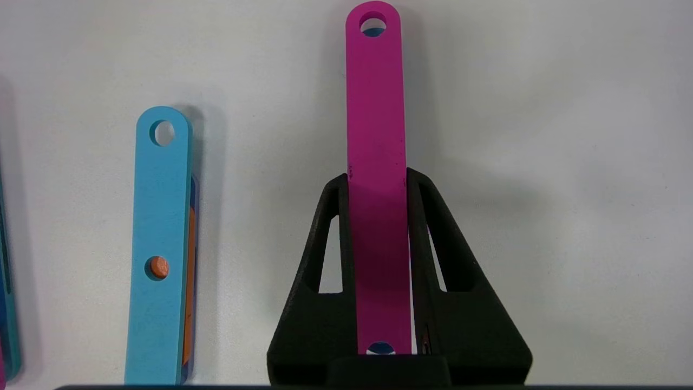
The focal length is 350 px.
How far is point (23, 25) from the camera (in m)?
0.143
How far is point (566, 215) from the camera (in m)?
0.131
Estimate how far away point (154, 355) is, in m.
0.129
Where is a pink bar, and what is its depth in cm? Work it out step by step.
Pixel: (375, 108)
Opposite edges: (347, 179), (406, 177)
Size in pixels = sqrt((406 - 347)^2 + (179 - 177)^2) = 59 px
Actual size: about 2.0 cm
Depth = focal length * actual size / size in pixels = 350 * 2.0 / 59 = 11.9 cm
